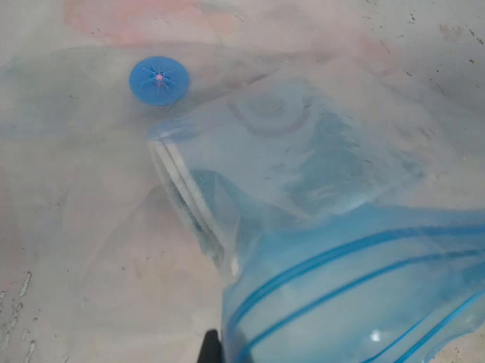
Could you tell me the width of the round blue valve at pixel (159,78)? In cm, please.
5.5 cm
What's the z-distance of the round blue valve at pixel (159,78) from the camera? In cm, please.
29.9 cm
